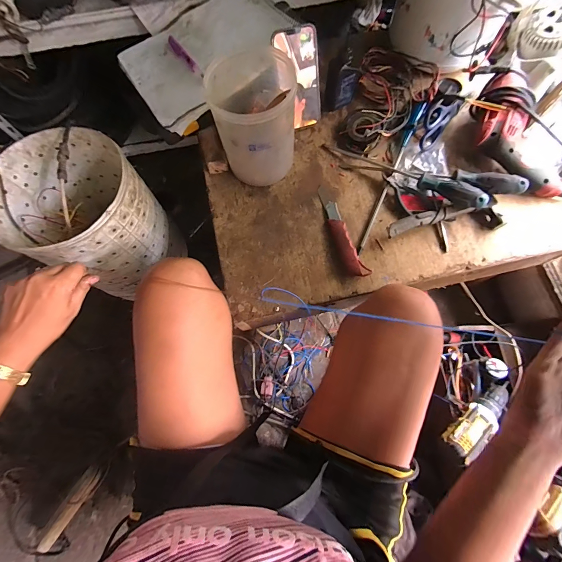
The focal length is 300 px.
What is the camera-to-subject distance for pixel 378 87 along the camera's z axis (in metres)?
0.61

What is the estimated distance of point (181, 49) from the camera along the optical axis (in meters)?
0.55

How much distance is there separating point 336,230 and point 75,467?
2.691 ft

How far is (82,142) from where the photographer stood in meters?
0.58

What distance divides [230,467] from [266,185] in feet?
1.53

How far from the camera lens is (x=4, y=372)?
0.34 meters

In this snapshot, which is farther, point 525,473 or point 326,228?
point 326,228

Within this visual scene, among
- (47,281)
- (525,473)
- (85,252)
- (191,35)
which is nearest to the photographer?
(525,473)

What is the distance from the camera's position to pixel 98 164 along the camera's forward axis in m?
0.65

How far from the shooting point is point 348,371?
0.44m

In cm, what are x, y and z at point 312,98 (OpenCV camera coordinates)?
(6.2, -35.8, 57.0)

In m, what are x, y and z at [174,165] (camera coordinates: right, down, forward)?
(-0.350, -0.378, 0.951)

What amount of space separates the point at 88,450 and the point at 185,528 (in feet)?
2.11

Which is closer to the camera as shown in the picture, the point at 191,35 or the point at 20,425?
the point at 191,35

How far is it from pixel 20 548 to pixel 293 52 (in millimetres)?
1190

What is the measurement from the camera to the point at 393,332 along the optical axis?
1.347ft

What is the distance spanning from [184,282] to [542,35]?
87.6 cm

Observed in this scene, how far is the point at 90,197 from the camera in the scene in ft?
2.35

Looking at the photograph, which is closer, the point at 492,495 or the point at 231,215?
the point at 492,495

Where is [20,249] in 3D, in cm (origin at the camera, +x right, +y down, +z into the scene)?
(-42.9, -5.2, 48.0)

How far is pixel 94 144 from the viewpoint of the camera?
1.921 ft

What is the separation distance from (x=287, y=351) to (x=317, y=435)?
353 mm

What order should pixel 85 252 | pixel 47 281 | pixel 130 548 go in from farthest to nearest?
pixel 85 252 > pixel 47 281 > pixel 130 548
